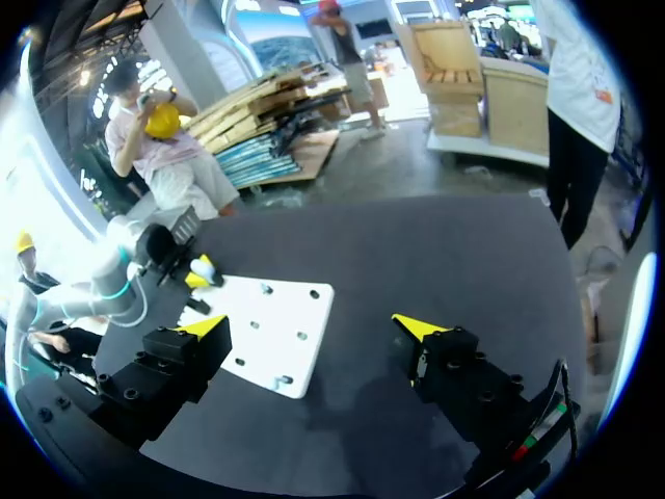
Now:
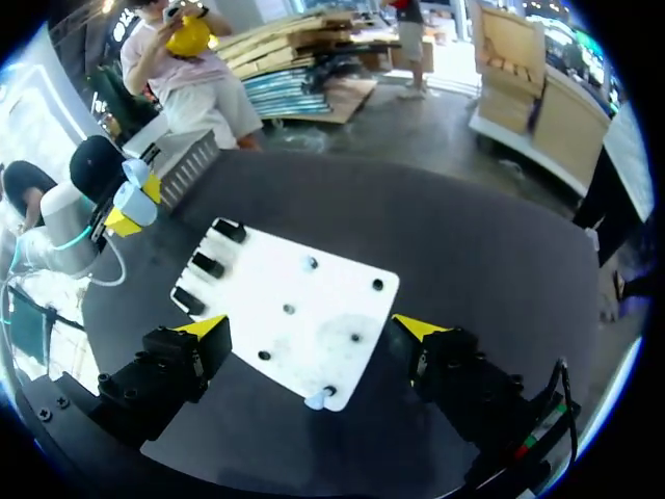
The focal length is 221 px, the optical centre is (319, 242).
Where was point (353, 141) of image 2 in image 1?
[327, 192]
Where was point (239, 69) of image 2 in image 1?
[211, 143]
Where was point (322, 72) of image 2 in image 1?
[286, 133]
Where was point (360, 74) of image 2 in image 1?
[323, 126]
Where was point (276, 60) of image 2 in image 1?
[243, 130]
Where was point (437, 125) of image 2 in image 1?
[400, 156]
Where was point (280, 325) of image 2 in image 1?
[250, 338]
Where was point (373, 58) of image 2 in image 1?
[332, 108]
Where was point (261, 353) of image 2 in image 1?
[237, 360]
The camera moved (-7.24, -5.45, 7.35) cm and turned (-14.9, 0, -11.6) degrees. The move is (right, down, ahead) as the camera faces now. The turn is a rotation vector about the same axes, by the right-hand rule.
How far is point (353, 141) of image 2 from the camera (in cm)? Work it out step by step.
Match in image 1: (327, 192)
Lens distortion: too large to triangulate
Depth by eye ≈ 147.3 cm
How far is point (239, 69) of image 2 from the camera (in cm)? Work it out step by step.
Match in image 1: (211, 143)
Lens distortion: too large to triangulate
Depth by eye ≈ 128.8 cm
